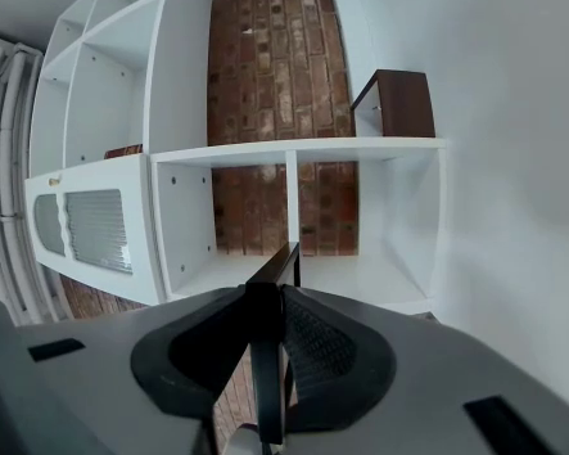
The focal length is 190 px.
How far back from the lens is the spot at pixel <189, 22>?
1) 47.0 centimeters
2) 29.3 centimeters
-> 2
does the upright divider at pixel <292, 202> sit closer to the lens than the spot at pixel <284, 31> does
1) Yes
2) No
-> 1
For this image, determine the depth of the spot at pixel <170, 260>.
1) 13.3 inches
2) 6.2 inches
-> 1
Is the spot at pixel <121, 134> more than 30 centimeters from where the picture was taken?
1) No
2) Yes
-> 2
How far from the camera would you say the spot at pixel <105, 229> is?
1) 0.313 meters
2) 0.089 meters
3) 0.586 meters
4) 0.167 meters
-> 1
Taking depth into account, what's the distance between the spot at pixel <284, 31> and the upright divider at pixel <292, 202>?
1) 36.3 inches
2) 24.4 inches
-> 2
